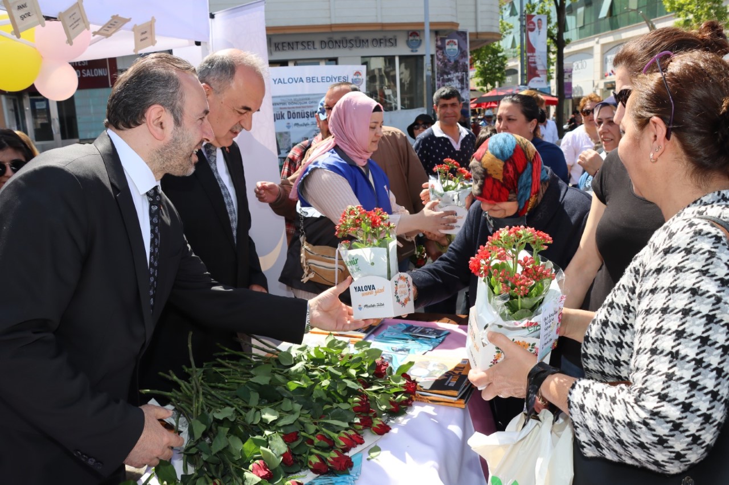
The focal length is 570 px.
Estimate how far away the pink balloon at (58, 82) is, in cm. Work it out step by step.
Edges: (33, 82), (78, 82)
Actual span ≈ 31.2 cm
Span in pixels = 78 − 33 = 45 px
Depth = focal length × actual span / span in pixels = 570 × 31.2 / 45 = 395.2 cm
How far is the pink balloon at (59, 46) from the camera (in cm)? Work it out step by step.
Edges: (34, 41), (90, 41)
Actual span ≈ 36.9 cm
Span in pixels = 90 − 34 = 56 px
Depth = focal length × actual span / span in pixels = 570 × 36.9 / 56 = 375.6 cm
